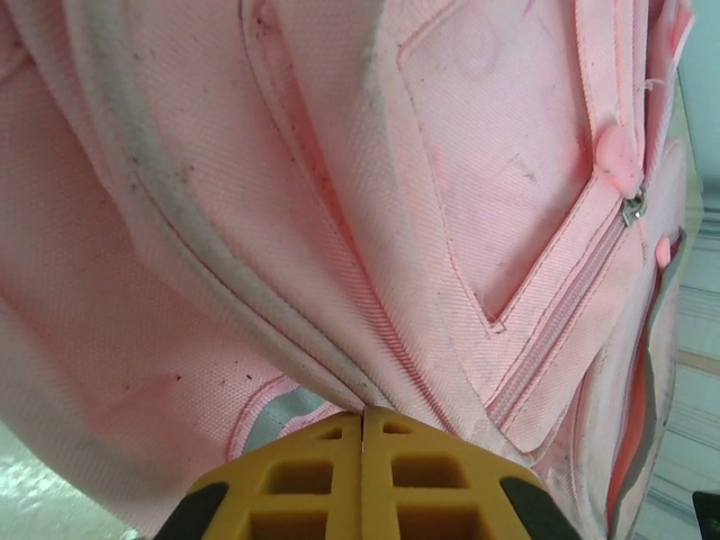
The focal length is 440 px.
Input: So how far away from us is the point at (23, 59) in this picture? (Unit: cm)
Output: 7.0 cm
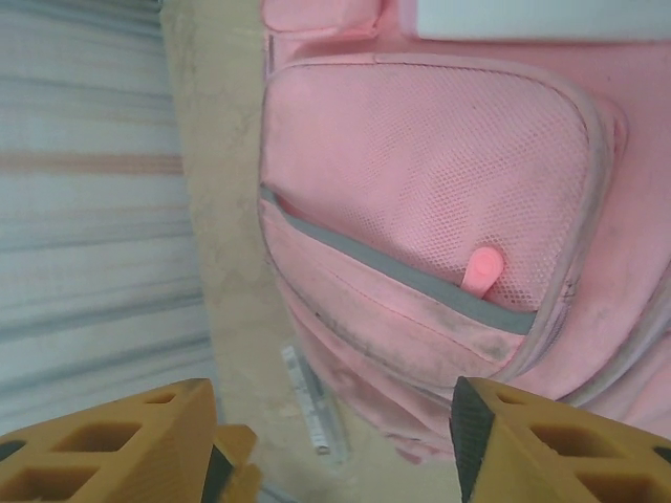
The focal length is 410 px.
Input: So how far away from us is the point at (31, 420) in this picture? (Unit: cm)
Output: 50.5 cm
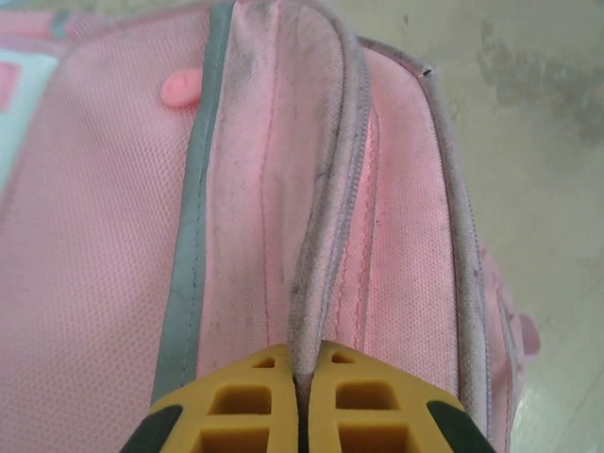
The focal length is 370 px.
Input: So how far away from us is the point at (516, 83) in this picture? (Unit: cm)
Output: 36.5 cm
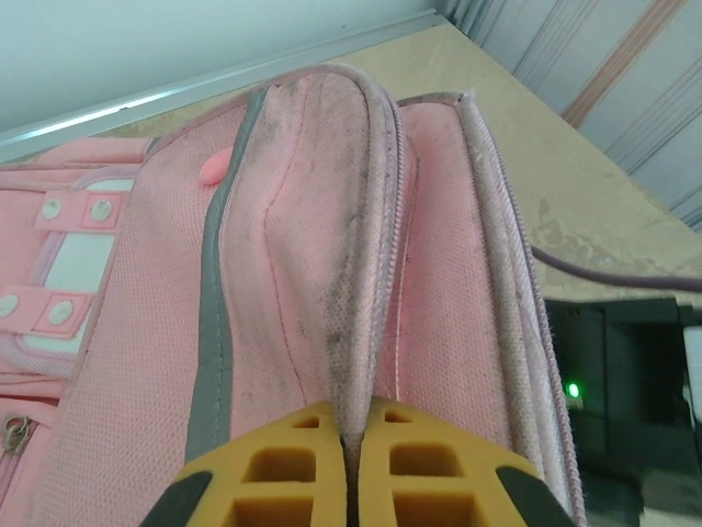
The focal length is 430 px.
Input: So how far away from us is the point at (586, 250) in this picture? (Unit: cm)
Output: 48.3 cm
